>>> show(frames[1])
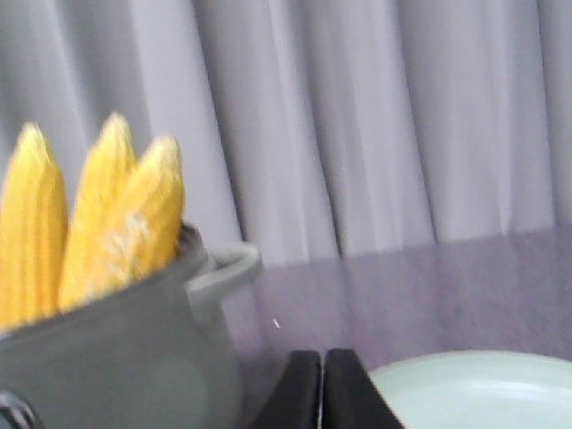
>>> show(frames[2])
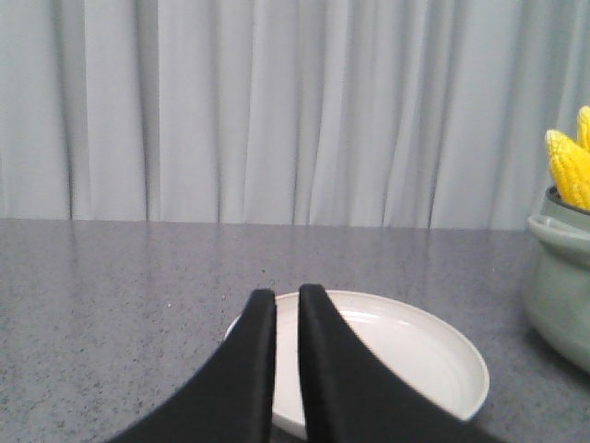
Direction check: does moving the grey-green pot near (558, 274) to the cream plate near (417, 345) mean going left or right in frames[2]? Left
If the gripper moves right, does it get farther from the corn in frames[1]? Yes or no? Yes
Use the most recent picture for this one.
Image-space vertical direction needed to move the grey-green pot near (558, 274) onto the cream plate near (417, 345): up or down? Down
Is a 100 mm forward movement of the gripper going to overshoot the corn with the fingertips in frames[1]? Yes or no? No
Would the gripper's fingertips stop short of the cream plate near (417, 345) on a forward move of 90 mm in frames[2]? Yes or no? Yes
